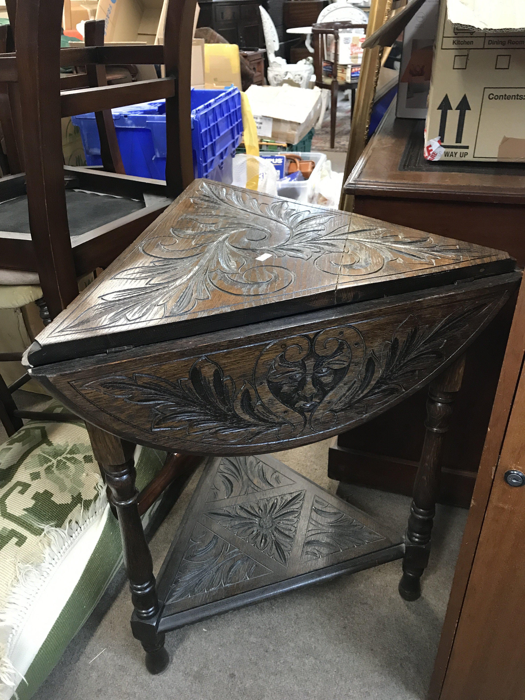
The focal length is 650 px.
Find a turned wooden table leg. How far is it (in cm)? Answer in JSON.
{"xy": [132, 541], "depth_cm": 113.6}
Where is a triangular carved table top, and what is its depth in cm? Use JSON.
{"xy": [249, 271], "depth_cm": 98.7}
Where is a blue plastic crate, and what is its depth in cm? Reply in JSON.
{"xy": [152, 134], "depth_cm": 183.0}
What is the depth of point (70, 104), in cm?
111.4
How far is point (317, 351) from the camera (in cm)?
94.5
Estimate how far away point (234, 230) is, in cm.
110.4
